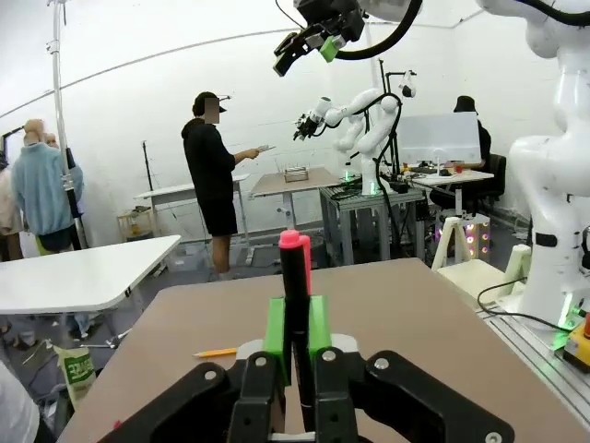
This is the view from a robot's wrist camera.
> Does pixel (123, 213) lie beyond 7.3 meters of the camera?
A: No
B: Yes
A
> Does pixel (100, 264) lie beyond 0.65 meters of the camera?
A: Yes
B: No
A
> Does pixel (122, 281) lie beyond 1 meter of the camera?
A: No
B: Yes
A
